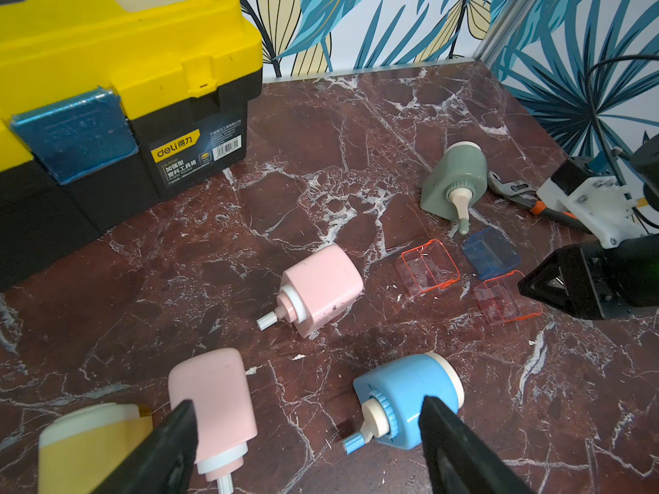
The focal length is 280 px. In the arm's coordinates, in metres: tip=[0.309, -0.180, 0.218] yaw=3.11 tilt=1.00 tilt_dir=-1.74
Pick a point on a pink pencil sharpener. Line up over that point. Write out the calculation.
Pink pencil sharpener: at (213, 400)
Where the gripper would land: (264, 416)
Gap right in the image ≈ -0.043 m
Gap up in the image ≈ 0.009 m
Image right, in the arm's axes = (cos(yaw), sin(yaw)) = (cos(3.11), sin(3.11)) = (-1.000, 0.032)
Image up, in the arm's axes = (-sin(yaw), cos(yaw)) = (-0.032, -1.000)
Move = gap right · image right + gap up · image up = -0.043 · (-1.000, 0.032) + 0.009 · (-0.032, -1.000) = (0.043, -0.010) m
New position = tip + move = (0.309, -0.180) + (0.043, -0.010) = (0.352, -0.190) m
Distance to move = √(0.043² + (-0.010)²) = 0.044 m
Lined up before the move (within 0.02 m)? 0.044 ≥ 0.02, so no
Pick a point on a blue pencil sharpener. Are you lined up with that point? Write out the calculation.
Blue pencil sharpener: at (408, 391)
Where the gripper would land: (264, 416)
Gap right in the image ≈ 0.107 m
Gap up in the image ≈ 0.014 m
Image right, in the arm's axes = (cos(yaw), sin(yaw)) = (cos(3.11), sin(3.11)) = (-1.000, 0.032)
Image up, in the arm's axes = (-sin(yaw), cos(yaw)) = (-0.032, -1.000)
Move = gap right · image right + gap up · image up = 0.107 · (-1.000, 0.032) + 0.014 · (-0.032, -1.000) = (-0.107, -0.011) m
New position = tip + move = (0.309, -0.180) + (-0.107, -0.011) = (0.202, -0.191) m
Distance to move = √((-0.107)² + (-0.011)²) = 0.108 m
Lined up (within 0.02 m)? 0.108 ≥ 0.02, so no
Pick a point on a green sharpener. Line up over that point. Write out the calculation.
Green sharpener: at (453, 182)
Where the gripper would land: (264, 416)
Gap right in the image ≈ 0.218 m
Gap up in the image ≈ 0.245 m
Image right, in the arm's axes = (cos(yaw), sin(yaw)) = (cos(3.11), sin(3.11)) = (-1.000, 0.032)
Image up, in the arm's axes = (-sin(yaw), cos(yaw)) = (-0.032, -1.000)
Move = gap right · image right + gap up · image up = 0.218 · (-1.000, 0.032) + 0.245 · (-0.032, -1.000) = (-0.226, -0.238) m
New position = tip + move = (0.309, -0.180) + (-0.226, -0.238) = (0.083, -0.418) m
Distance to move = √((-0.226)² + (-0.238)²) = 0.328 m
Lined up before the move (within 0.02 m)? 0.328 ≥ 0.02, so no
